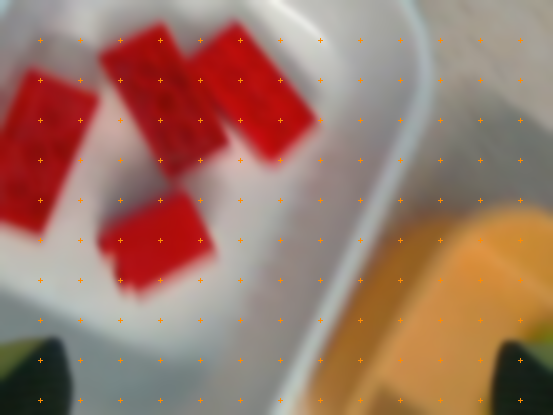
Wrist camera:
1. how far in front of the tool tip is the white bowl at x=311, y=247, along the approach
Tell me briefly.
That'd be 15.2 cm.
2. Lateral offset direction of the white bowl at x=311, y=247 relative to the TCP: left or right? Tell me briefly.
Looks like right.
